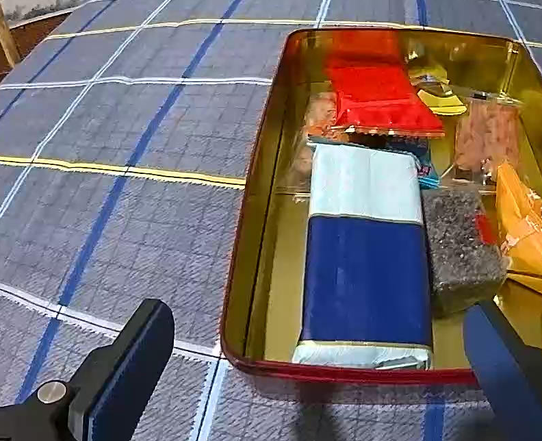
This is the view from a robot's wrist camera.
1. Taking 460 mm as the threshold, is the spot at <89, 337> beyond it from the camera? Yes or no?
No.
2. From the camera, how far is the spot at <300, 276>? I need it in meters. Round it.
Approximately 0.22 m.
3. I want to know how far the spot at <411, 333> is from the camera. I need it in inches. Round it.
Approximately 6 in.
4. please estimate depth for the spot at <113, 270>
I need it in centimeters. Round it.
Approximately 24 cm.
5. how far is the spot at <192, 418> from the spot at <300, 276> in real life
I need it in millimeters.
Approximately 91 mm.
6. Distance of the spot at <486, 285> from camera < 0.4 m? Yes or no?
Yes.
